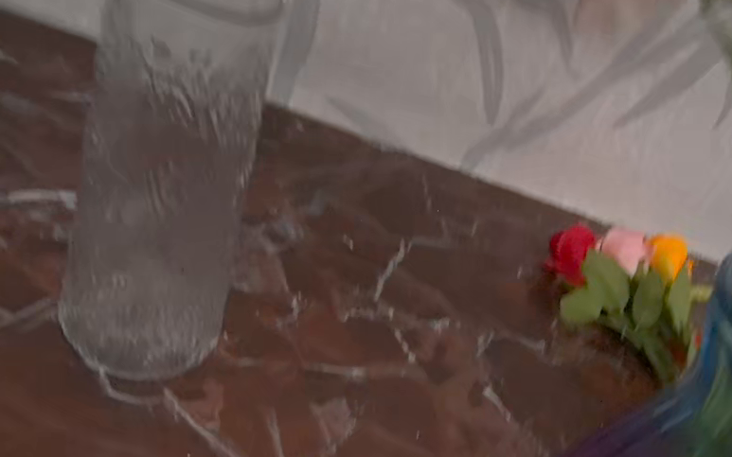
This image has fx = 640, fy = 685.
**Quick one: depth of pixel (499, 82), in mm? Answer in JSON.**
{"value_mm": 658}

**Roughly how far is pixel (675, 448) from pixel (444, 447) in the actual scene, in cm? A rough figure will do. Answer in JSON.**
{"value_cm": 19}

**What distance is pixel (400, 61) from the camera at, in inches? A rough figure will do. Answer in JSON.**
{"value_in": 25}

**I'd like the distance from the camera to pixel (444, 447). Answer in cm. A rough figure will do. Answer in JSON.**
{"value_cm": 40}

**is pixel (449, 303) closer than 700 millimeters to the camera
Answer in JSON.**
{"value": true}

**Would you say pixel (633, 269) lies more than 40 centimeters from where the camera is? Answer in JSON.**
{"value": true}

